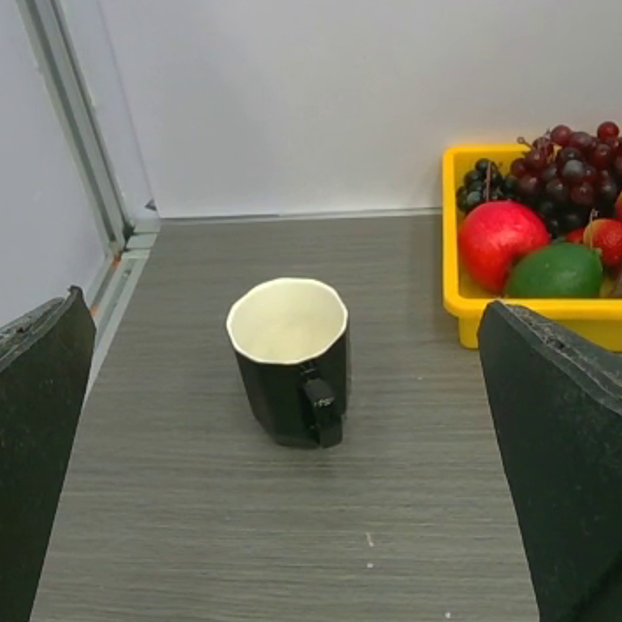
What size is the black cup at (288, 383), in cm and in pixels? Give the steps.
Real size ≈ 12.2 cm
Endpoints: (288, 278), (288, 445)
Apparent size = 445 − 278 = 167 px
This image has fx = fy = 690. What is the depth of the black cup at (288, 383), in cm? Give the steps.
Depth = focal length × real size ÷ apparent size = 690 × 12.2 ÷ 167 = 50.4 cm
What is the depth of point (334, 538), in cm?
45.5
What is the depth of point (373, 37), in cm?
65.9
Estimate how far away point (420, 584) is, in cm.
42.4
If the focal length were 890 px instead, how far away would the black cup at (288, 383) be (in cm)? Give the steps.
Depth = focal length × real size ÷ apparent size = 890 × 12.2 ÷ 167 = 65.0 cm
